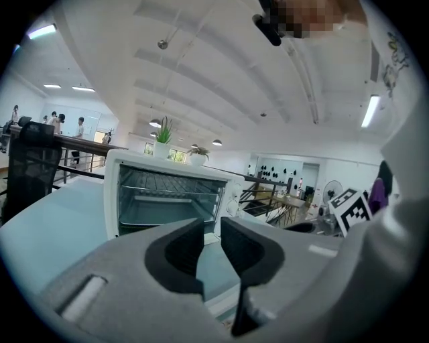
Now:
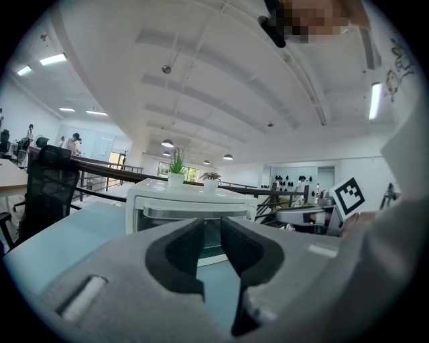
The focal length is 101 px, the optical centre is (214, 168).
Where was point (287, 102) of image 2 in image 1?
[283, 95]
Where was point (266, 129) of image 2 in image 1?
[258, 119]
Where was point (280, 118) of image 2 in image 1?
[274, 110]
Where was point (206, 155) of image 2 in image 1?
[194, 139]
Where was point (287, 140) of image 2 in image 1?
[277, 132]
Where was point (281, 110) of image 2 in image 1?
[276, 101]
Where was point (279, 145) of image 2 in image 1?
[269, 136]
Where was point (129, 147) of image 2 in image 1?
[115, 126]
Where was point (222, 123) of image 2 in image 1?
[214, 107]
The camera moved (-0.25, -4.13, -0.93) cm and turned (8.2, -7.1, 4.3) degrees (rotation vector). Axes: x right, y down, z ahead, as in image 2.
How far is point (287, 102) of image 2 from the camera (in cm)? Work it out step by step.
In image 1: (283, 95)
Lens distortion: too large to triangulate
Depth ≈ 231.7 cm
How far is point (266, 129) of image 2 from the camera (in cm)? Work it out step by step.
In image 1: (258, 119)
Lens distortion: too large to triangulate
Depth ≈ 407.0 cm
